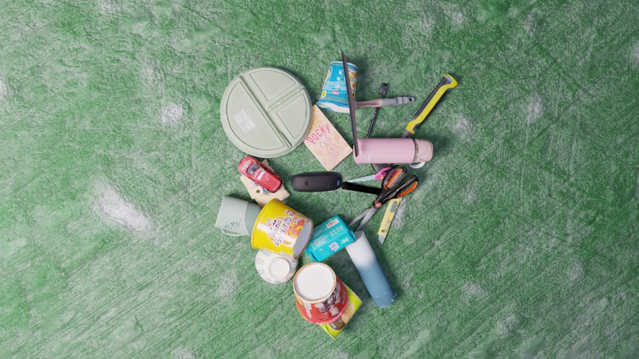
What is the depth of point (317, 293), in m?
1.097
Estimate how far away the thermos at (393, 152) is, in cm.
117.6
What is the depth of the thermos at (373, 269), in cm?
124.3
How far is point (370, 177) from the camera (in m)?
1.201
